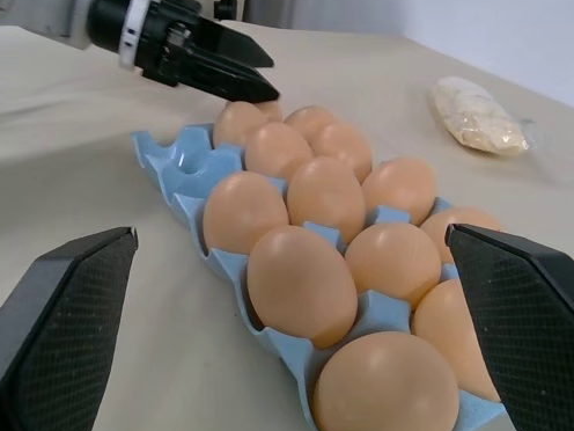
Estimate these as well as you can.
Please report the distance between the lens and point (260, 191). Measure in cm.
It's about 22.5 cm away.
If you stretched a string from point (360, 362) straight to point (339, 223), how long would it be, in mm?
About 93 mm.
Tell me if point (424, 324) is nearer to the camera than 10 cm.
no
